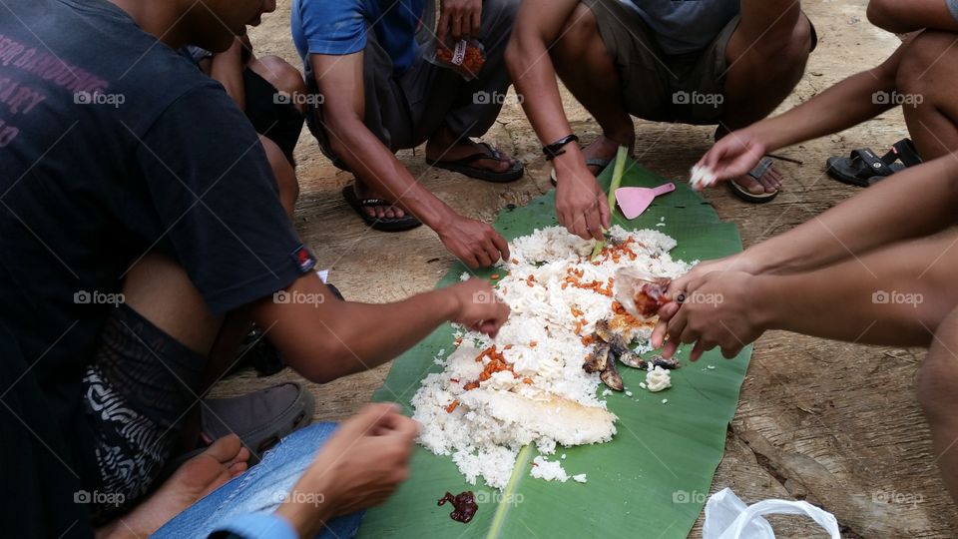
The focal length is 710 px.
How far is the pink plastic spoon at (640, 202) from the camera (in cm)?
302.3
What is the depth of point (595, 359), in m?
2.297
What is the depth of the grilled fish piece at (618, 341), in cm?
235.7
